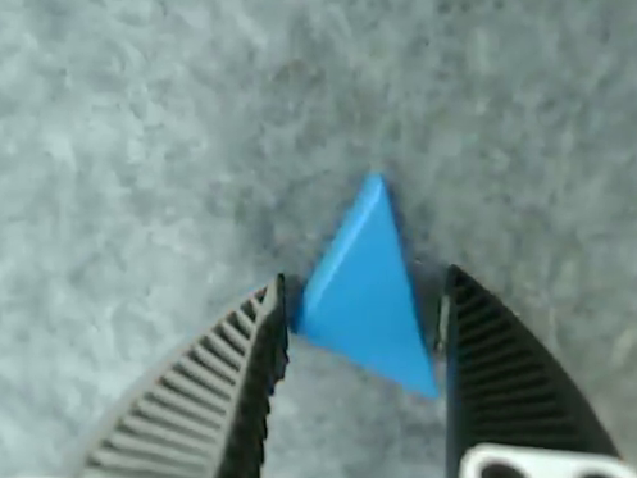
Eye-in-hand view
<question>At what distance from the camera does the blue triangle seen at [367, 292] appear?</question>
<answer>11.2 cm.</answer>
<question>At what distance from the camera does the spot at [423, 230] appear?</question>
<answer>11.6 cm.</answer>
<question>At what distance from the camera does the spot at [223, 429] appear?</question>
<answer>8.5 cm.</answer>
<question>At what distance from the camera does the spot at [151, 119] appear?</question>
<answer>10.8 cm.</answer>
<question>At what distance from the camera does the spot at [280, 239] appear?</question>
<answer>11.6 cm.</answer>
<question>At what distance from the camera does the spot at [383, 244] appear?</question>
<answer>11.0 cm.</answer>
